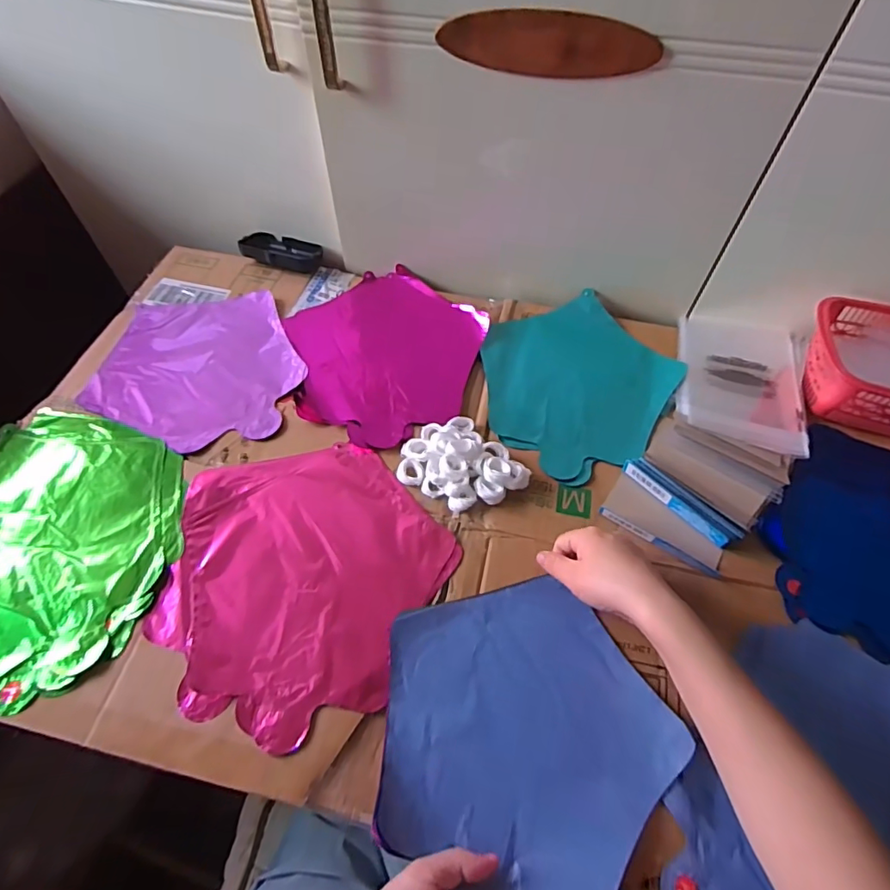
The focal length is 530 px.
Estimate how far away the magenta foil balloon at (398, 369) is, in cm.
62.1
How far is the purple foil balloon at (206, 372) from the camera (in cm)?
60.8
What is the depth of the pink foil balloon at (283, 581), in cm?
47.4
